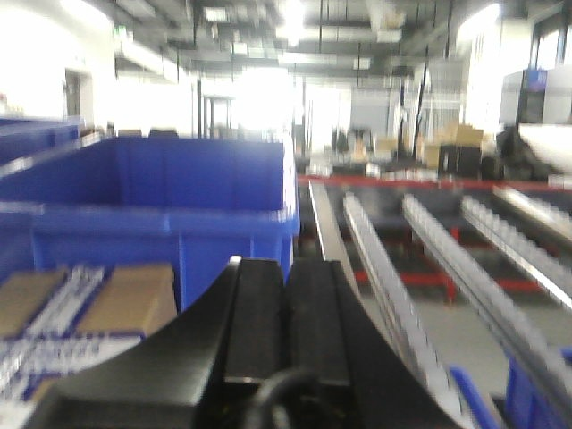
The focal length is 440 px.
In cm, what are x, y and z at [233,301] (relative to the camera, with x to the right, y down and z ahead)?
(-0.9, 2.4, 10.0)

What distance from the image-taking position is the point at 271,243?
0.398m

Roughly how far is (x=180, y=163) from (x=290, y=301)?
0.763 m

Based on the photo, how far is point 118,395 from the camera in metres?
0.060

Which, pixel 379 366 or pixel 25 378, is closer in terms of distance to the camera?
pixel 379 366

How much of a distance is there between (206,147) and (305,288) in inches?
29.09

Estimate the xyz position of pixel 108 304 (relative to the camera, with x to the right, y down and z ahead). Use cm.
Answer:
(-13.7, 9.2, 36.7)

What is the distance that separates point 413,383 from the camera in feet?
0.249

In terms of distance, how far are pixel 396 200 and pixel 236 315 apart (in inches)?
49.81

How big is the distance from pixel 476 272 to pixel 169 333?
797mm

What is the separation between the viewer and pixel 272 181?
33.49 inches

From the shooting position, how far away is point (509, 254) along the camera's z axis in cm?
95.8

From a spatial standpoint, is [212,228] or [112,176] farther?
[112,176]

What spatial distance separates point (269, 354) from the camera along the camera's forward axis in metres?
0.084

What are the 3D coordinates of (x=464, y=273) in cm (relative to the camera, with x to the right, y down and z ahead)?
(33.4, 14.4, 79.3)

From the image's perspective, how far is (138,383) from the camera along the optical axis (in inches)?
2.55

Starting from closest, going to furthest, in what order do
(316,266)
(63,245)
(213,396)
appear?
1. (213,396)
2. (316,266)
3. (63,245)

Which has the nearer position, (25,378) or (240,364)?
(240,364)

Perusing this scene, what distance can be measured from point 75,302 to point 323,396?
34.8 centimetres

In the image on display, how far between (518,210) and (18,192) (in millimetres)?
1132

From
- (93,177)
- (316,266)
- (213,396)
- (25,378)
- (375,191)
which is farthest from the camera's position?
(375,191)

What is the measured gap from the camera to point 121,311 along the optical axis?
359 mm

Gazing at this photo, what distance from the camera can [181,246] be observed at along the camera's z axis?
40.6cm
